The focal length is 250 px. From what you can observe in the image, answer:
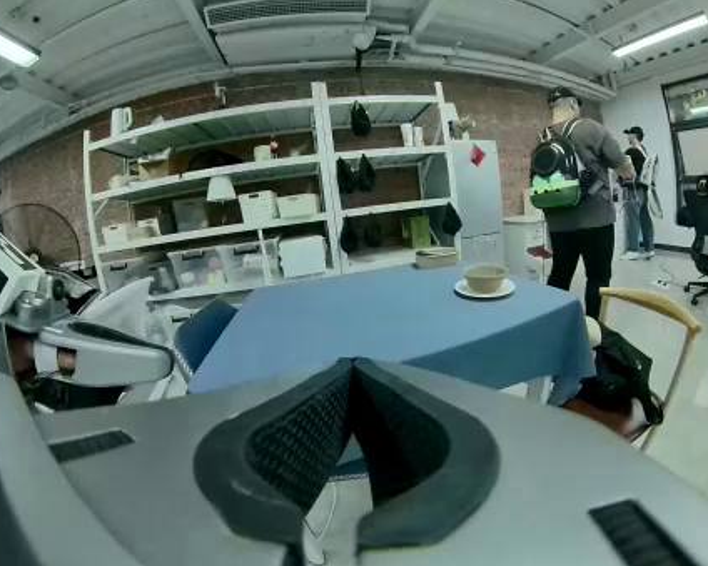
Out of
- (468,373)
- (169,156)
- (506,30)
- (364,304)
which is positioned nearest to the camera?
(468,373)

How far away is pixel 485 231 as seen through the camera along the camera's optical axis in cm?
204.1

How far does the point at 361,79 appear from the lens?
6.415 feet

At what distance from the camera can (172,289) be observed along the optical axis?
170.5cm

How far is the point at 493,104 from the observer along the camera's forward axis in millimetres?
2343

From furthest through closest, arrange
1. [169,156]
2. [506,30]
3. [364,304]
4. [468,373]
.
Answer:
1. [506,30]
2. [169,156]
3. [364,304]
4. [468,373]

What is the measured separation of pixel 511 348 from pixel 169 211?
210.9 centimetres

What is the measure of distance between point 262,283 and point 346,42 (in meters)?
2.205

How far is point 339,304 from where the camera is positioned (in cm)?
69.5

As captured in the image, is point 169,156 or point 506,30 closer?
point 169,156

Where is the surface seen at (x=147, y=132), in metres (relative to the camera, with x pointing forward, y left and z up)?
(1.344, 1.559, 1.051)

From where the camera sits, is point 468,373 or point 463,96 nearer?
point 468,373

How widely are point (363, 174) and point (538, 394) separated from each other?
1574 millimetres

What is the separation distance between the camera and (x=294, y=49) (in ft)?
5.313

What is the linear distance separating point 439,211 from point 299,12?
2036 millimetres

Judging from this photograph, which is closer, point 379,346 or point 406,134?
point 379,346

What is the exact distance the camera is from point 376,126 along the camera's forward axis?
2190 millimetres

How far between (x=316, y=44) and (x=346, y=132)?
0.881 m

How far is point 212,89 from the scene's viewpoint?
1.820 m

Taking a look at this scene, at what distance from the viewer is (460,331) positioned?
467 millimetres

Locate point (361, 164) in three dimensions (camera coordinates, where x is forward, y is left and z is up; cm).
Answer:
(163.9, -5.4, 83.1)

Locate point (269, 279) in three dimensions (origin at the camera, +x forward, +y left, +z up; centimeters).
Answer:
(160.0, 54.7, 1.2)

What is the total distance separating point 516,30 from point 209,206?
3728 mm
